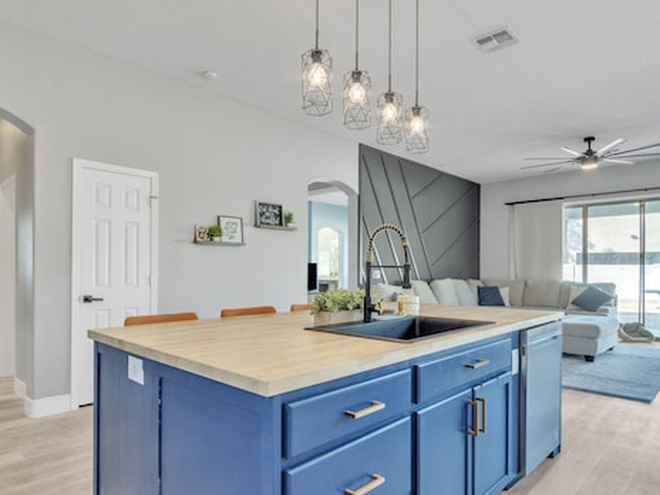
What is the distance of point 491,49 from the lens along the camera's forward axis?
350 cm

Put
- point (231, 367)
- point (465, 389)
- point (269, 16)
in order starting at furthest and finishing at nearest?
point (269, 16)
point (465, 389)
point (231, 367)

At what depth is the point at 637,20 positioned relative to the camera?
3109 millimetres

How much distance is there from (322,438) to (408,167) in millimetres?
6269

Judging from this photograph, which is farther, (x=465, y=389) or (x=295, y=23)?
(x=295, y=23)

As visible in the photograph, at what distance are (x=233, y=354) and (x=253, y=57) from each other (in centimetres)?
306

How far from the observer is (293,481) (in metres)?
1.03

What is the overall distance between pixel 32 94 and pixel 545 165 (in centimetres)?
684

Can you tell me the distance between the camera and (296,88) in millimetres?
4300

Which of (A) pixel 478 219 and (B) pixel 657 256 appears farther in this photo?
(A) pixel 478 219

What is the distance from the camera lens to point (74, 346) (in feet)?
11.0

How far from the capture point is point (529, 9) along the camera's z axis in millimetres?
2998

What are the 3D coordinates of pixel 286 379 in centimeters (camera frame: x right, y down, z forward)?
(-10, 31, 100)

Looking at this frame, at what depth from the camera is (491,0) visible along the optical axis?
9.50ft

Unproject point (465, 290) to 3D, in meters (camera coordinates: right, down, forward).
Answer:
(2.34, 0.76, 7.56)

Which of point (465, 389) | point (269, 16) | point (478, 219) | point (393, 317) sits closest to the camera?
point (465, 389)

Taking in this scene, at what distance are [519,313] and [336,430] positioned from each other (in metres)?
1.75

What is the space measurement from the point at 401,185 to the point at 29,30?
194 inches

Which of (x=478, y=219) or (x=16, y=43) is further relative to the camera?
(x=478, y=219)

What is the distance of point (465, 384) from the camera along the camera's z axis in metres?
1.75

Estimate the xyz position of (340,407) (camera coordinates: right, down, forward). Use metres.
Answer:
(0.03, 0.43, 1.16)

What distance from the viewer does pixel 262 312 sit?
2724 millimetres

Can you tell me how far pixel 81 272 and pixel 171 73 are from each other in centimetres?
191
